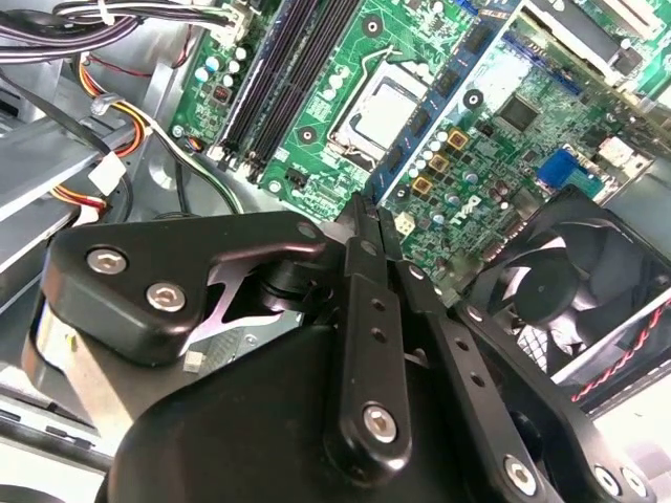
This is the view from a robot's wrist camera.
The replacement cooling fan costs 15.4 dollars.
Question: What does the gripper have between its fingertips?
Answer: A long blue memory module

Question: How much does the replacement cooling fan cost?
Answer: 15.4 dollars

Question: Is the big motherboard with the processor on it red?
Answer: Green

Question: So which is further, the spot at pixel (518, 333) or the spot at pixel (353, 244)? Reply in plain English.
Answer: The more distant is the spot at pixel (518, 333).

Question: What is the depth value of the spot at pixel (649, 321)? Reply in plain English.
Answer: Roughly 15.7 centimeters.

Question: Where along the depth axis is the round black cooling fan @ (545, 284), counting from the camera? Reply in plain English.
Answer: Roughly 20.9 centimeters.

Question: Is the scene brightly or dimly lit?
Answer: Brightly

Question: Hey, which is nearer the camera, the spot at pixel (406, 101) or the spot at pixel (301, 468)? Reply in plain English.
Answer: Closer: the spot at pixel (301, 468)

